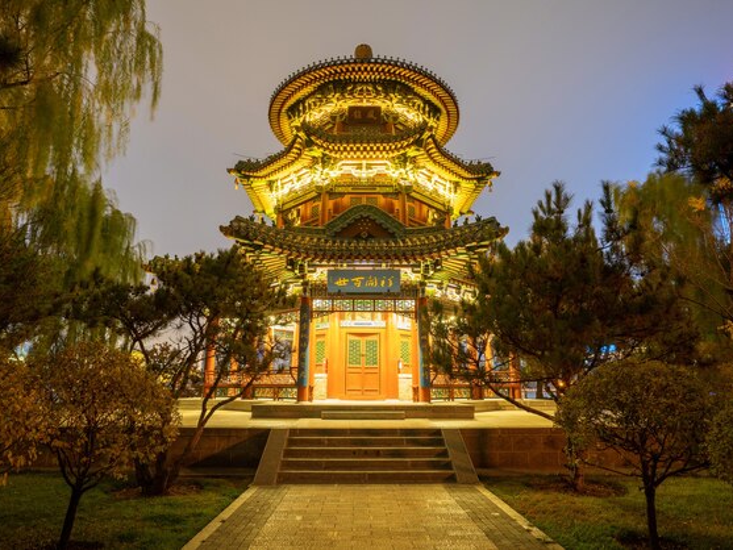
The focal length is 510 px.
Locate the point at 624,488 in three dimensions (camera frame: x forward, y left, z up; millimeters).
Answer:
(8811, -4450, -3688)

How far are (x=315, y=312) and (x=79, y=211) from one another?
22.5ft

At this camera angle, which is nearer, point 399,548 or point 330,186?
point 399,548

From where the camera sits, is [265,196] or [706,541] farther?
[265,196]

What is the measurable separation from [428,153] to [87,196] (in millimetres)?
10901

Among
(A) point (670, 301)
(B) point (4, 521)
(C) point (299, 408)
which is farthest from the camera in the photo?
(C) point (299, 408)

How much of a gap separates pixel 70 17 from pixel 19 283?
4.37 m

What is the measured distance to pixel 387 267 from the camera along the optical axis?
1561 cm

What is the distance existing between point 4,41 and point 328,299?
11.3 m

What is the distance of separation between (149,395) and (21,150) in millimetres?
4906

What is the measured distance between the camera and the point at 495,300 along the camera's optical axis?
808cm

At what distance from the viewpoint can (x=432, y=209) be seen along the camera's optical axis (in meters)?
19.2

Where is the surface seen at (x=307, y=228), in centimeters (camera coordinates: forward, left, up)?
(1694, 197, 156)

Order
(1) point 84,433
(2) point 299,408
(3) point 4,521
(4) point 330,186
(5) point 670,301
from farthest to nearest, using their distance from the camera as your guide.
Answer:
1. (4) point 330,186
2. (2) point 299,408
3. (5) point 670,301
4. (3) point 4,521
5. (1) point 84,433

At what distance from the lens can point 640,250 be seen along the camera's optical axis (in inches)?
309

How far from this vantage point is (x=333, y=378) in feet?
53.7

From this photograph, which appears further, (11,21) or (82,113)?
(82,113)

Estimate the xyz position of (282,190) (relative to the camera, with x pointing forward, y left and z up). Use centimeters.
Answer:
(1962, 325, 328)

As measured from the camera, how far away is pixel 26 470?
9.80 m

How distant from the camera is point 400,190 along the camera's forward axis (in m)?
18.1

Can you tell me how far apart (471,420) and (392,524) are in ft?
23.7

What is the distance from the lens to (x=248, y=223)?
14478mm

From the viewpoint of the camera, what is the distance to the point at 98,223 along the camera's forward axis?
12.5 meters
